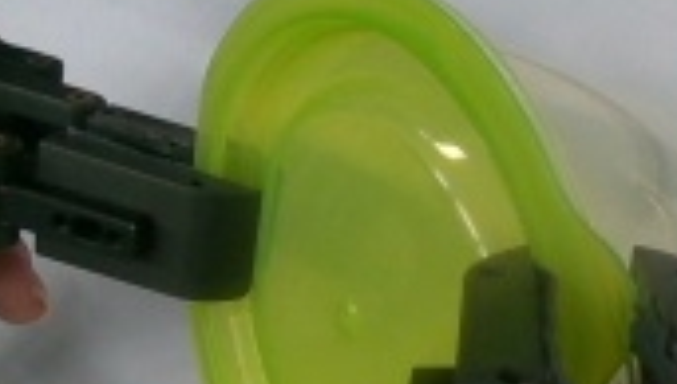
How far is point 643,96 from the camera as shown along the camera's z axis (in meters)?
0.212

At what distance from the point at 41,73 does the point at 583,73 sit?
13.1 cm

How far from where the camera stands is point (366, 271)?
0.503 feet

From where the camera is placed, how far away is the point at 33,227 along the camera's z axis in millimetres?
169

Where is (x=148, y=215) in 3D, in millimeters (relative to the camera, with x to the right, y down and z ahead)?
(-33, 5, 165)

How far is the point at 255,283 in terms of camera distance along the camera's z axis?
181mm

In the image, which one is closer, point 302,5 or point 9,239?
point 302,5

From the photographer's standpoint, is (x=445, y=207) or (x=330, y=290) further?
(x=330, y=290)

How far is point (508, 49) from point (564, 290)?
0.509 feet

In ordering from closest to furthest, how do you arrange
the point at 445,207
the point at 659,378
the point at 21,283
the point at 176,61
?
the point at 659,378 → the point at 445,207 → the point at 21,283 → the point at 176,61

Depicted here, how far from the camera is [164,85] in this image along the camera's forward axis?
333 millimetres

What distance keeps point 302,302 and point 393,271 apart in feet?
0.097

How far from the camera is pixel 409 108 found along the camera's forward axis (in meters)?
0.136

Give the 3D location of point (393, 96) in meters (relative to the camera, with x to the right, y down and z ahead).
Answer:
(0.009, -0.015, 0.140)

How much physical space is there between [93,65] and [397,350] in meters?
0.255

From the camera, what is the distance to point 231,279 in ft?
0.583

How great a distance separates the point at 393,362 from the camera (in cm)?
14.9

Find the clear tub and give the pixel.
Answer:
(631, 184)
